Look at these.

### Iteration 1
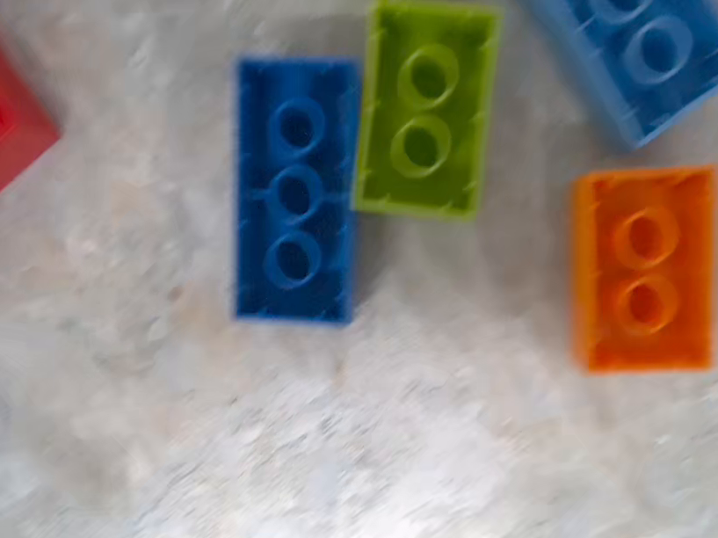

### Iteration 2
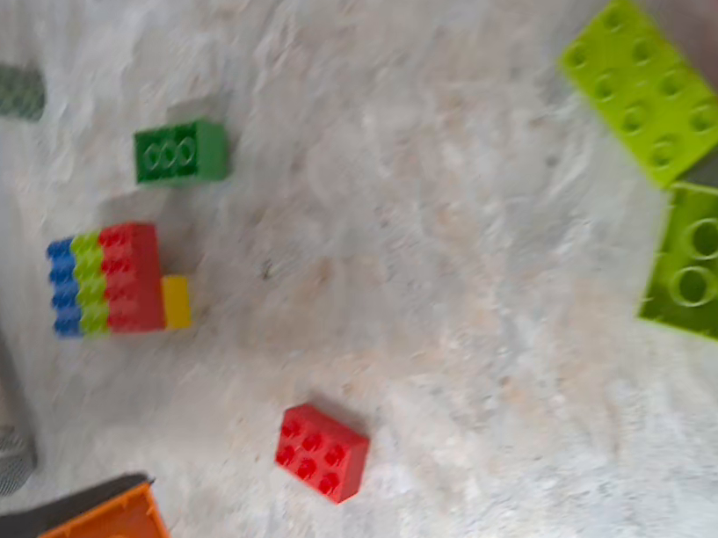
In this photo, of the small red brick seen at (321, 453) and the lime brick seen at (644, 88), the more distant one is the small red brick.
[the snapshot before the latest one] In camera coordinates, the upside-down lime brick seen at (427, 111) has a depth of 15.4 centimeters.
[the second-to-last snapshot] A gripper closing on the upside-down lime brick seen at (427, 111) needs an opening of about 3.2 centimeters.
